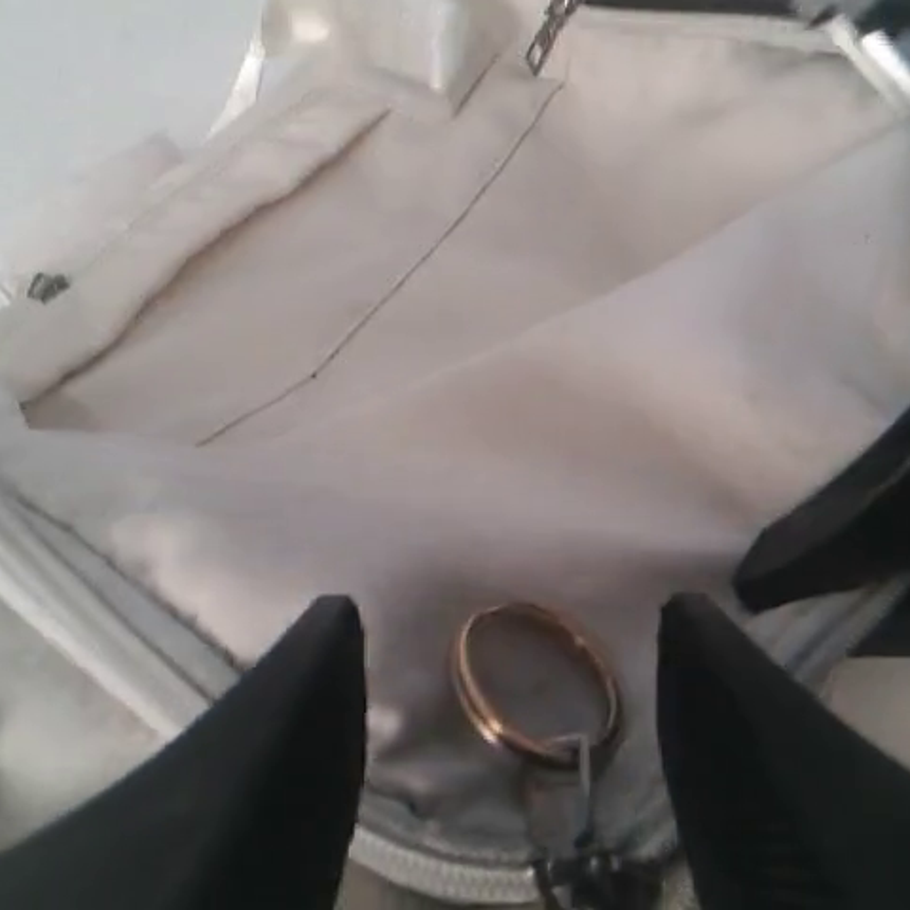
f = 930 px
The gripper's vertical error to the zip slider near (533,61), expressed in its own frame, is 0.072 metres up.
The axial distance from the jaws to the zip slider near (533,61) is 0.334 metres.
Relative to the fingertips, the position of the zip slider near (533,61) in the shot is higher.
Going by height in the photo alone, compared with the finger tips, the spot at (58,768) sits lower.
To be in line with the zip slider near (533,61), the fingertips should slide 0.015 metres right.
